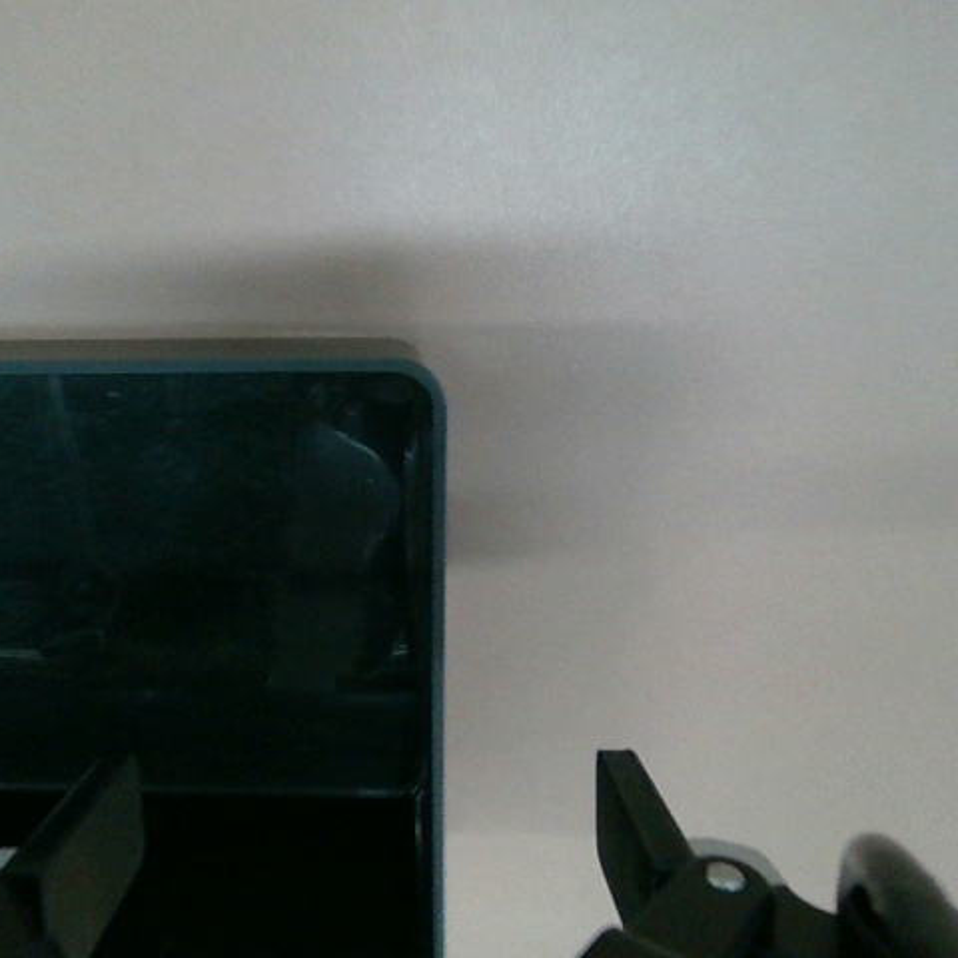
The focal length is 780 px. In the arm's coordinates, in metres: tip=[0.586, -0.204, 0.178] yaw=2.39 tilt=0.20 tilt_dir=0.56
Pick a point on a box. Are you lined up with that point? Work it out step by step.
Box: pixel (62, 553)
Where the gripper would land: (410, 499)
Offset right in the image ≈ -0.156 m
Offset up in the image ≈ -0.027 m
Image right, in the arm's axes = (cos(yaw), sin(yaw)) = (cos(2.39), sin(2.39)) = (-0.731, 0.683)
Image up, in the arm's axes = (-sin(yaw), cos(yaw)) = (-0.683, -0.731)
Move = offset right * image right + offset up * image up = -0.156 * (-0.731, 0.683) + (-0.027) * (-0.683, -0.731) = (0.132, -0.087) m
New position = tip + move = (0.586, -0.204) + (0.132, -0.087) = (0.718, -0.291) m
Length of the move = sqrt(0.132^2 + (-0.087)^2) = 0.158 m
Lined up (within 0.02 m)? 0.158 >= 0.02, so no
